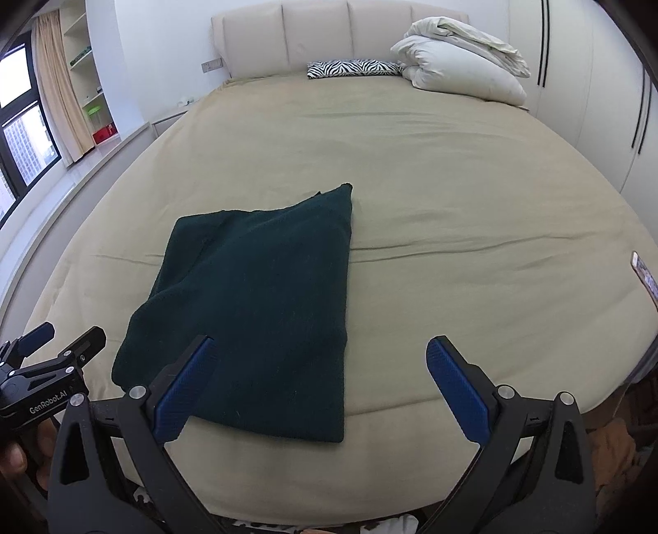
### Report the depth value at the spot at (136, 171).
Around 0.559 m.

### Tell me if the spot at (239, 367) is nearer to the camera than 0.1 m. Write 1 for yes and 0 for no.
0

